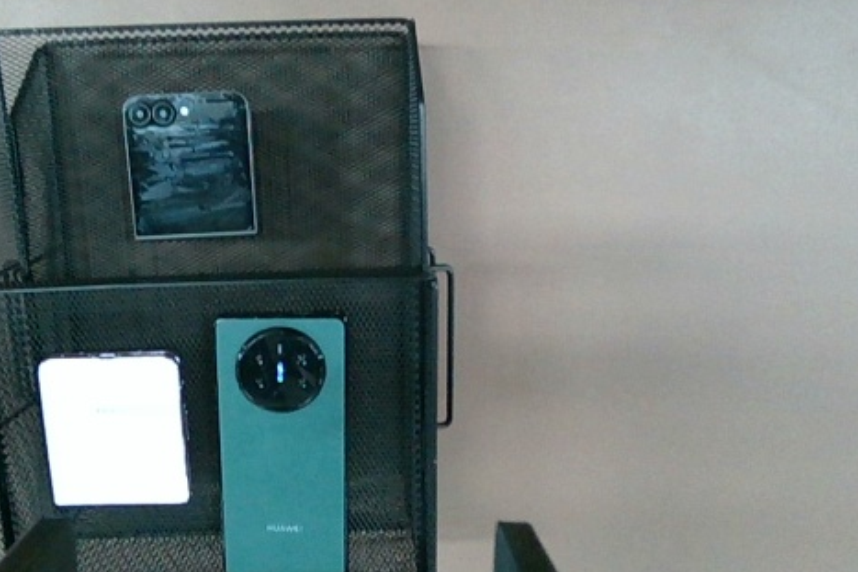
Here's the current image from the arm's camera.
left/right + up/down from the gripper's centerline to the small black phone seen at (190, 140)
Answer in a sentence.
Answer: Correction is 8.2 centimetres left and 11.5 centimetres up.
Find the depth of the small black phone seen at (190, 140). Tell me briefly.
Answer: About 45.8 centimetres.
